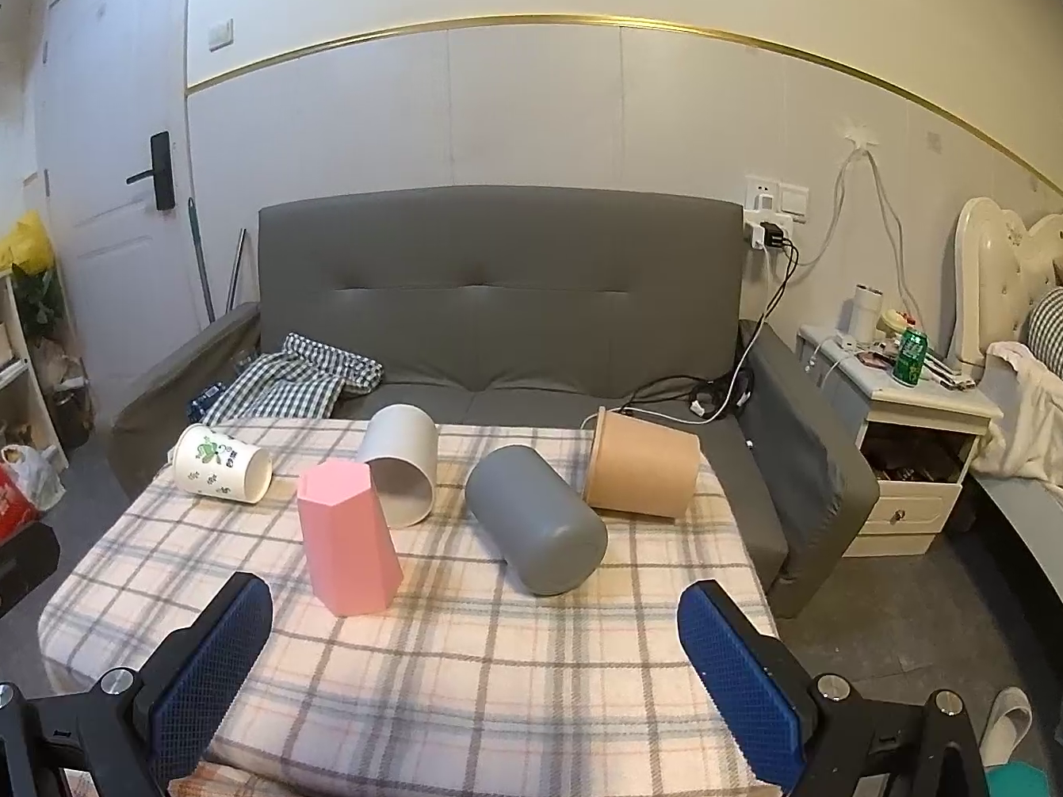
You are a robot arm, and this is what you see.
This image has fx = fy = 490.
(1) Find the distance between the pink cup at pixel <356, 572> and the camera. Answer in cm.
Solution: 30.4 centimetres from the camera.
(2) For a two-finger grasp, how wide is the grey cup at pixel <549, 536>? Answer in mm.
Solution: Just about 66 millimetres.
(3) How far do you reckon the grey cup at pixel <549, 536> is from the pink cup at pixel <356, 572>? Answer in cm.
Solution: About 12.7 centimetres apart.
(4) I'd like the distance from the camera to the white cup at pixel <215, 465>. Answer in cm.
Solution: Estimated at 40.0 centimetres.
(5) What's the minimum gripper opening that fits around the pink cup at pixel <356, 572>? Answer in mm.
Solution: Something like 56 millimetres.
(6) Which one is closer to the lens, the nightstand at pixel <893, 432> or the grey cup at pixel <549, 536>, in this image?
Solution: Going with the grey cup.
